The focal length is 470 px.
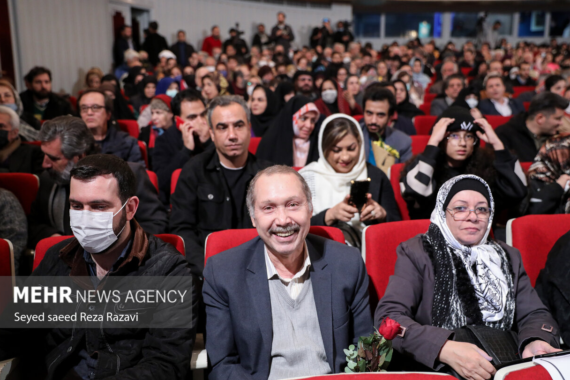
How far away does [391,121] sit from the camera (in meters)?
4.49

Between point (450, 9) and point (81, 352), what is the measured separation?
796 inches

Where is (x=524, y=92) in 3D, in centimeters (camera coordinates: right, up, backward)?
(351, 143, -696)

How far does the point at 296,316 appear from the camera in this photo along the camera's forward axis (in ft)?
5.35

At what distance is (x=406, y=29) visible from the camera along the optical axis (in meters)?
19.4

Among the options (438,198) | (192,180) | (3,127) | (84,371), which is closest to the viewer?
(84,371)

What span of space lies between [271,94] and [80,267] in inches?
139

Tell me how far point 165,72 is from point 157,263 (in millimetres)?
7030

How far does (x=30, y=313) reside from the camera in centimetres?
168

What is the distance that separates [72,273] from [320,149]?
4.95 ft

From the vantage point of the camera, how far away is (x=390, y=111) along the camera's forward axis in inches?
150

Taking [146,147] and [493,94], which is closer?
[146,147]

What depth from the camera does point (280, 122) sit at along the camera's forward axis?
3.63m

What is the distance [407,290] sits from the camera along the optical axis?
1778 millimetres

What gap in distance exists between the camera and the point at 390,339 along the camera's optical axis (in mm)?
1407

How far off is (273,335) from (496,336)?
0.81m

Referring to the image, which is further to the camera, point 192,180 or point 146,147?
point 146,147

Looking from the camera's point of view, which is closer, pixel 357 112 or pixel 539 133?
pixel 539 133

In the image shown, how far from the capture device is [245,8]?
1528cm

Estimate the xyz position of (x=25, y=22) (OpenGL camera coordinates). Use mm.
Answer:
(-4204, 2712, -7627)

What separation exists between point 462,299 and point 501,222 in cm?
136

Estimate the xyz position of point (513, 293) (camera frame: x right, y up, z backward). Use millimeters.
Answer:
(882, -400, -1834)

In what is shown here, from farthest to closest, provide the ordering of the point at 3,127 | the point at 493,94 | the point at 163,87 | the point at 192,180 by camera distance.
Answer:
the point at 163,87 > the point at 493,94 > the point at 3,127 > the point at 192,180
